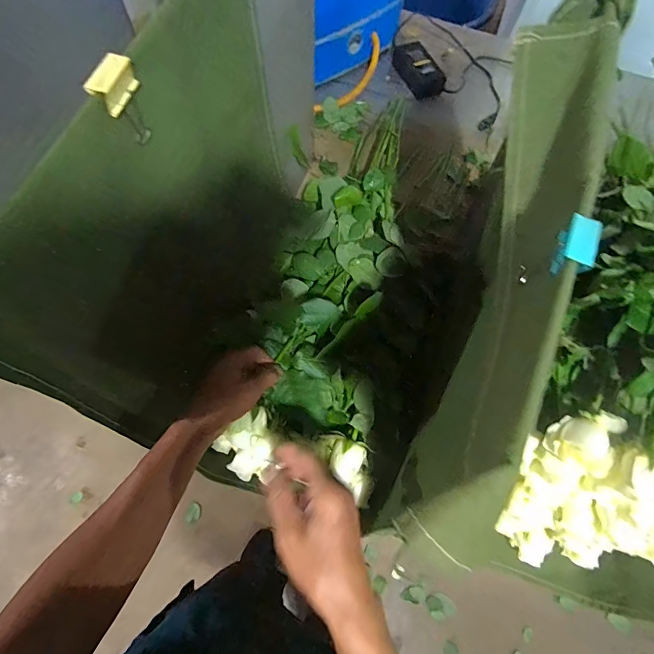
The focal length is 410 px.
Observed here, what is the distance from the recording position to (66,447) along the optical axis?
1.211 meters

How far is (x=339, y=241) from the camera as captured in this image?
606 mm

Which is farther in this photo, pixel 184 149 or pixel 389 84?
pixel 389 84

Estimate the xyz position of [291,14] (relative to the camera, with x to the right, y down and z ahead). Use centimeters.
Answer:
(-4.0, -35.4, 46.5)

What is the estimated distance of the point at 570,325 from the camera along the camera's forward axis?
46.5cm

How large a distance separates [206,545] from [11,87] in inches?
45.55

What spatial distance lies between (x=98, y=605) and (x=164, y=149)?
0.385 meters

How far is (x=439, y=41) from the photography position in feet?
2.884

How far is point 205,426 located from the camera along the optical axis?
0.411m

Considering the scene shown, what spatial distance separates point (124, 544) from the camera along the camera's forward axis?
0.364m

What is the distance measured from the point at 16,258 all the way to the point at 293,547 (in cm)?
28.5

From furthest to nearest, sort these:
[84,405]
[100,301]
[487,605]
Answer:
[487,605] > [84,405] > [100,301]

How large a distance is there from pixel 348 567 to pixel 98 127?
36.2 cm

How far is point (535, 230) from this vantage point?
28.9 centimetres

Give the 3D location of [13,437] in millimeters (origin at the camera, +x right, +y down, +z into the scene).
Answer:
(-917, 323, 1203)

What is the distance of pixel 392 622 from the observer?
43.81 inches

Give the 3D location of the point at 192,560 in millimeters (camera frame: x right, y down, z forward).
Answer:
(-384, 666, 1171)

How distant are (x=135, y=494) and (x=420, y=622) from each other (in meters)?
1.074

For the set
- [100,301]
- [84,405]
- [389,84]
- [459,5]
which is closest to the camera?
[100,301]

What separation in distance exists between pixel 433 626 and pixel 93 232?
1279 mm

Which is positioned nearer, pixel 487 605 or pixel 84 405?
pixel 84 405

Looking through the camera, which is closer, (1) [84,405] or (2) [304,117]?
(1) [84,405]

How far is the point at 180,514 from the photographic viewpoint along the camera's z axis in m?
1.163
